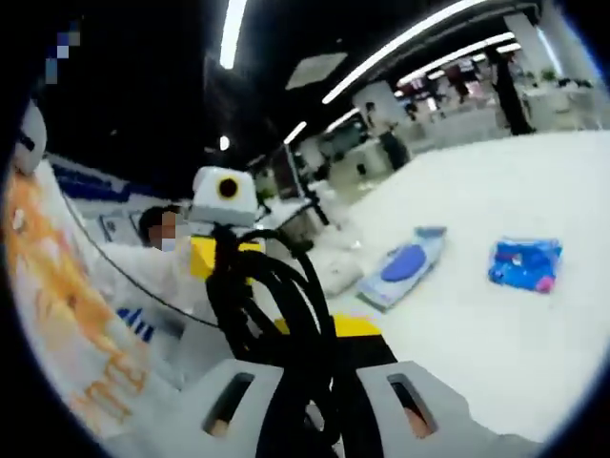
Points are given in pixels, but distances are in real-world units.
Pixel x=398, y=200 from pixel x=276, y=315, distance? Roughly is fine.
22 in.
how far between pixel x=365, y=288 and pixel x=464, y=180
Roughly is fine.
19 in.
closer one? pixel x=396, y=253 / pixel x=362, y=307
Pixel x=362, y=307.
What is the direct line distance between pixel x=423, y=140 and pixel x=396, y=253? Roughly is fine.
103 in.
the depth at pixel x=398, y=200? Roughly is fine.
27 in.
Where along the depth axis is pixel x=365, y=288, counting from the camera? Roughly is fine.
14 in.
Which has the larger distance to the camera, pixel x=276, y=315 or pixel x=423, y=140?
Pixel x=423, y=140.
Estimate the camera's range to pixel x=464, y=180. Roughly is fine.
20 in.
